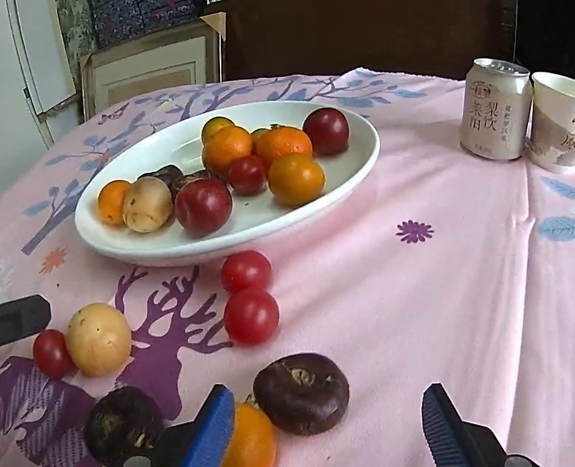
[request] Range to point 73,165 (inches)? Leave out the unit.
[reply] 18.0
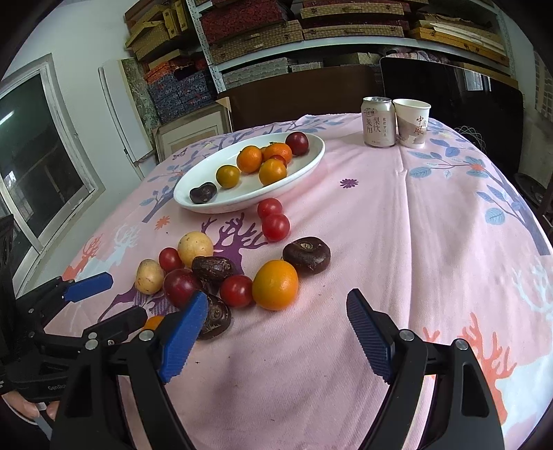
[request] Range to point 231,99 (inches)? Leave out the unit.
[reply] 41.1
